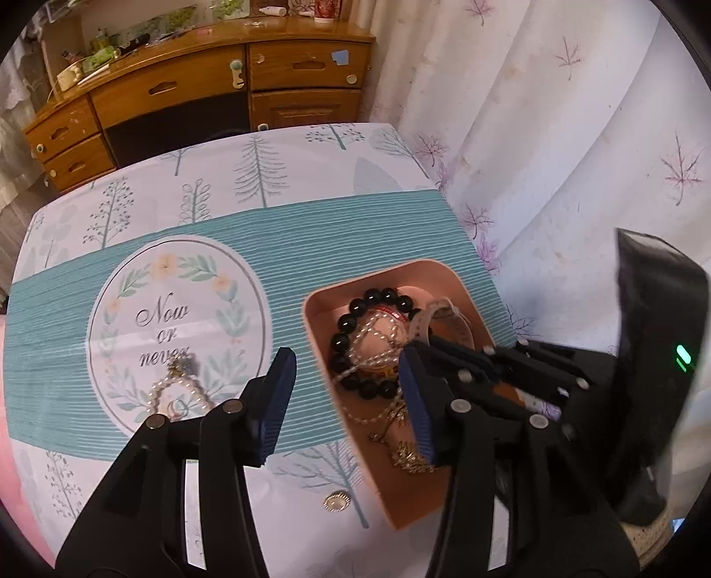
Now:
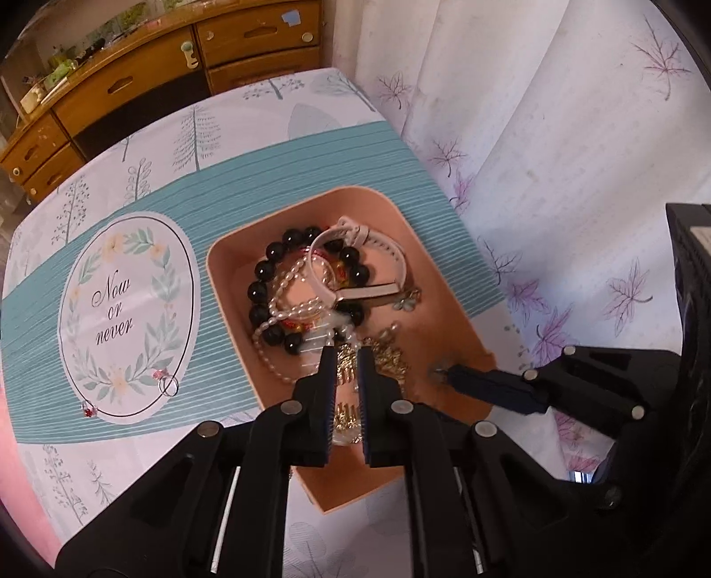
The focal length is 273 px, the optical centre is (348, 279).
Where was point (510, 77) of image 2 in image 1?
[549, 163]
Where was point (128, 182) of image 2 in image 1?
[183, 200]
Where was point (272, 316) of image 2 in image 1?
[353, 365]
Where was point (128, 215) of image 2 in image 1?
[184, 237]
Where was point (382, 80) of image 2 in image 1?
[421, 137]
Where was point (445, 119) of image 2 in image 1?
[481, 188]
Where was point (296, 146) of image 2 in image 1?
[362, 203]
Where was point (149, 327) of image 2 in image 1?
[211, 360]
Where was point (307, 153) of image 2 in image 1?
[373, 212]
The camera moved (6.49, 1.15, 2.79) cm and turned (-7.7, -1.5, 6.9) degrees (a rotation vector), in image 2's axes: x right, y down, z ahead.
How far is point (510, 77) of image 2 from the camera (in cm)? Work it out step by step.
Same point in image 1: (549, 163)
Lens distortion: too large to triangulate
Depth by eye ≈ 20.4 cm
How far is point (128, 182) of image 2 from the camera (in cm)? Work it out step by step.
Same point in image 1: (183, 200)
Lens distortion: too large to triangulate
Depth by eye ≈ 23.0 cm
